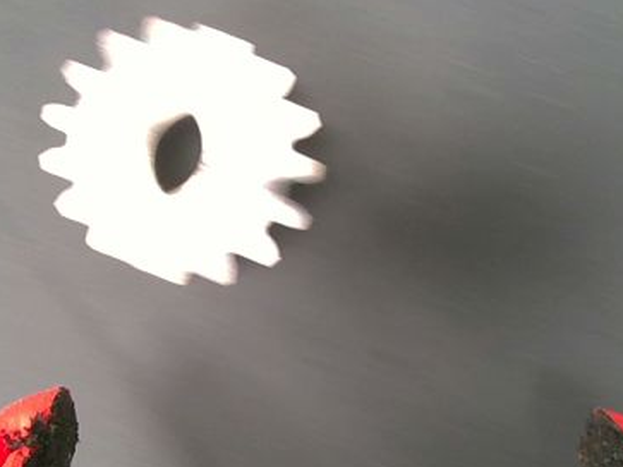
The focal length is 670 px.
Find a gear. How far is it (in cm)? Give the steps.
Location: (198, 72)
Opposite edges: (134, 264), (231, 37)
Span in pixels = sqrt((231 - 134)^2 + (264 - 37)^2) = 247 px
True span: about 4.5 cm
Distance = focal length * true span / span in pixels = 670 * 4.5 / 247 = 12.2 cm
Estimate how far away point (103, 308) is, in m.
0.14
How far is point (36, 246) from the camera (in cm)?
13.9
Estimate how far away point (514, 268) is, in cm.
12.4
